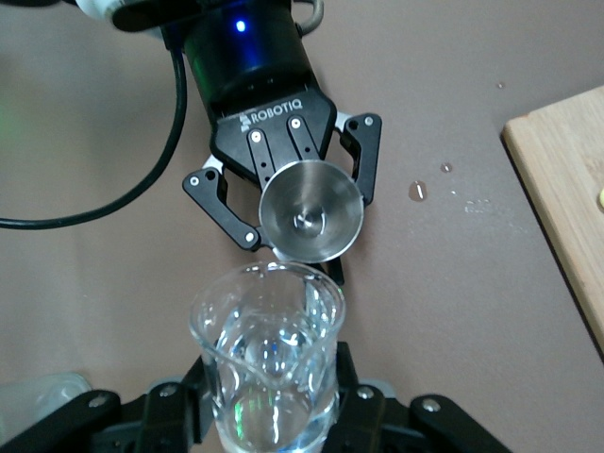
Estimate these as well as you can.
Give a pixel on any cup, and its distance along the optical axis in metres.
<311, 210>, 0.171 metres
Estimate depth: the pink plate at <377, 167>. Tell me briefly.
The camera can't see the pink plate from here.
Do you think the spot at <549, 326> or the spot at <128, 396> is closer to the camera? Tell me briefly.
The spot at <549, 326> is nearer the lens.
